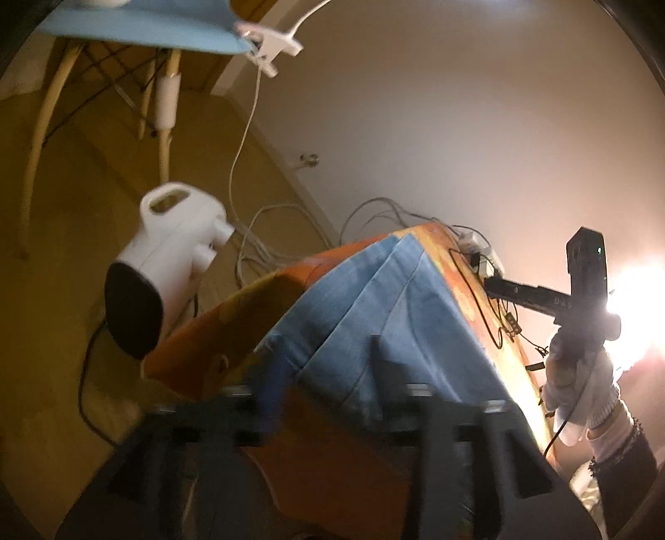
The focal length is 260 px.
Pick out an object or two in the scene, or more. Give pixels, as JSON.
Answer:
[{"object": "pants", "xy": [374, 299]}]

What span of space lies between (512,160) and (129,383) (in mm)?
960

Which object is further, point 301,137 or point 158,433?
point 301,137

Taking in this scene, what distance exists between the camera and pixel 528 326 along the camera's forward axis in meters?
0.57

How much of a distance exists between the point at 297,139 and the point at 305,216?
30.9cm

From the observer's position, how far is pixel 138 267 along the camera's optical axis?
18.4cm

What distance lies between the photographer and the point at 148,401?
10.90 inches

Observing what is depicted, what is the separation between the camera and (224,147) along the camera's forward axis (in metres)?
0.81

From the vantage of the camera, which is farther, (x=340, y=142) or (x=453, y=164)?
(x=340, y=142)

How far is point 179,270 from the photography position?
0.751ft

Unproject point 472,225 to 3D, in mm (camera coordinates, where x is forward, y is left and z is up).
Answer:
(615, -402, 135)

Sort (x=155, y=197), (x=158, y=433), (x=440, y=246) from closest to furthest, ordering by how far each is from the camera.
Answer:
(x=158, y=433), (x=155, y=197), (x=440, y=246)

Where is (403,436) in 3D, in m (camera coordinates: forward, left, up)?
(0.056, -0.020, -0.044)

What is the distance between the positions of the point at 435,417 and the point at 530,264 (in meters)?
0.72

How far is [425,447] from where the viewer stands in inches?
1.89

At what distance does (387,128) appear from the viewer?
67.2 cm

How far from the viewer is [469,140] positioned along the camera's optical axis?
0.55 m

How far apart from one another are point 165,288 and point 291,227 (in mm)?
594
